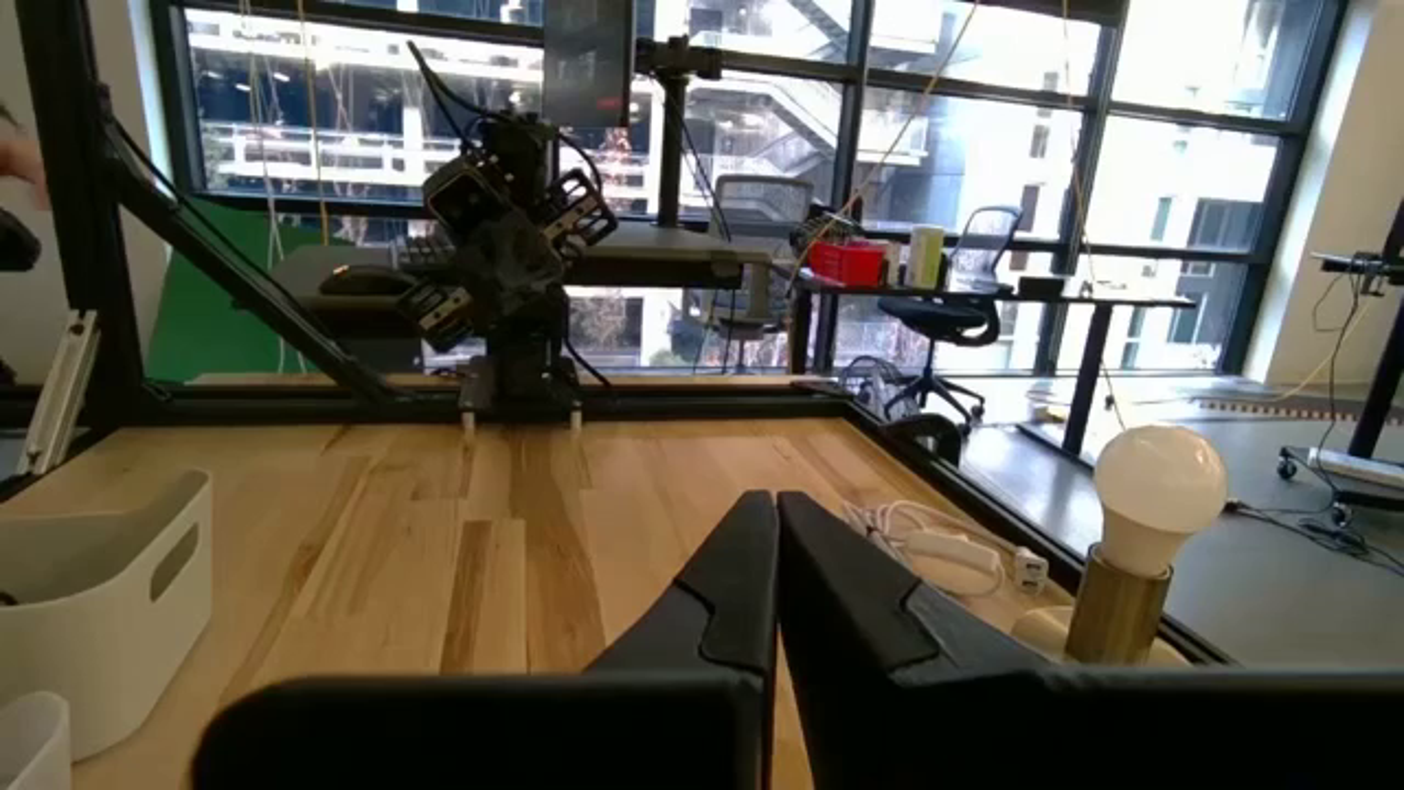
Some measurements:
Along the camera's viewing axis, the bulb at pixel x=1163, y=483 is 33.9 cm out.
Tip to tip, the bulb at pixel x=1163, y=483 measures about 7.6 cm.
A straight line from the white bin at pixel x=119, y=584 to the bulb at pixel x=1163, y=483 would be 46.3 cm long.
